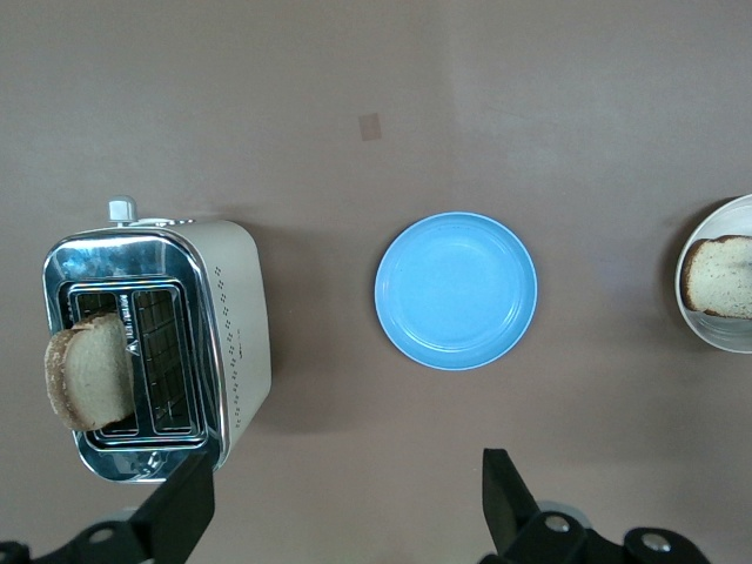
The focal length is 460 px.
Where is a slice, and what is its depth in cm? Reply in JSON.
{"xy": [87, 361], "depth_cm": 39.3}
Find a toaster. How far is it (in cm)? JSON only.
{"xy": [181, 282], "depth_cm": 40.1}
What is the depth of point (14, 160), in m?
0.564
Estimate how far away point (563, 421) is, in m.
0.612
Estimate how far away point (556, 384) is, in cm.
60.3
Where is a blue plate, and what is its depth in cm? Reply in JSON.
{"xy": [455, 276], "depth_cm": 57.1}
